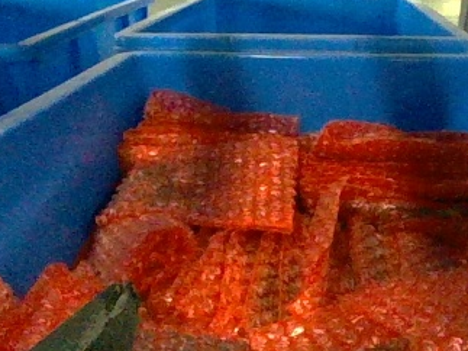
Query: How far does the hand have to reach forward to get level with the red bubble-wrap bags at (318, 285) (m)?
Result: Something like 0.169 metres.
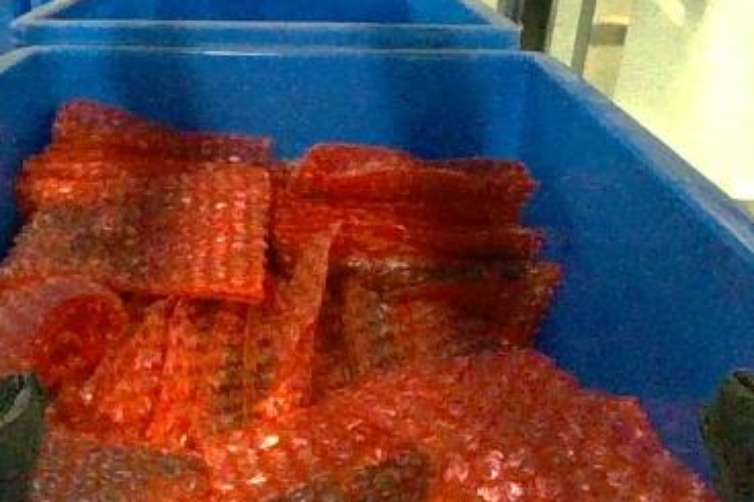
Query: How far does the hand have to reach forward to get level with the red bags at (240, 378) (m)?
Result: Something like 0.182 metres.
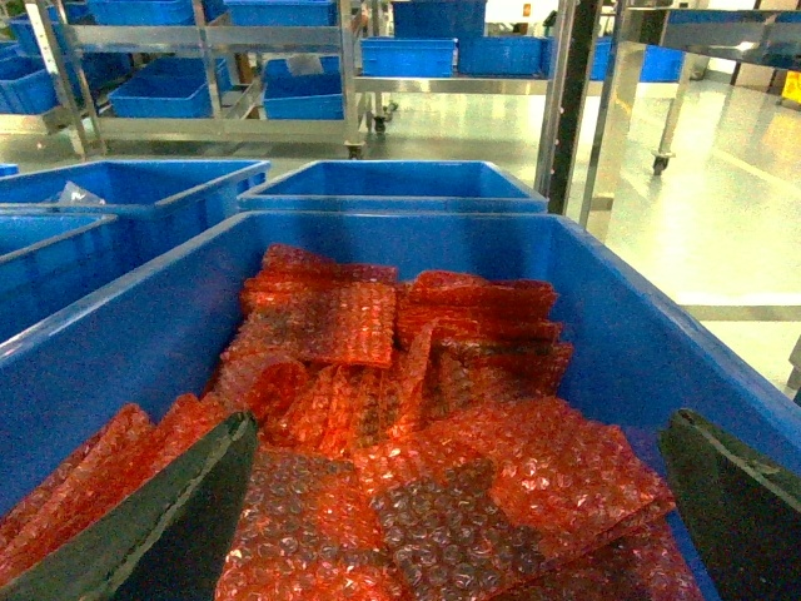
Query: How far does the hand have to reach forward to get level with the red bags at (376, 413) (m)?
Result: Something like 0.179 metres.
